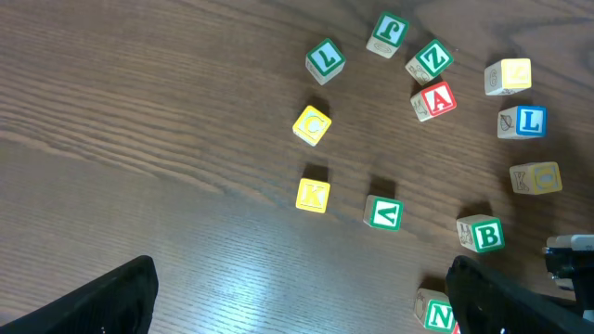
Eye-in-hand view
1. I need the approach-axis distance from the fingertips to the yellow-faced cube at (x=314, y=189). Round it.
about 19 cm
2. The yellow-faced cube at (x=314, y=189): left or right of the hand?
right
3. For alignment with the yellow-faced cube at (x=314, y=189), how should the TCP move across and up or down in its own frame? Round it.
2 cm to the right / 8 cm down
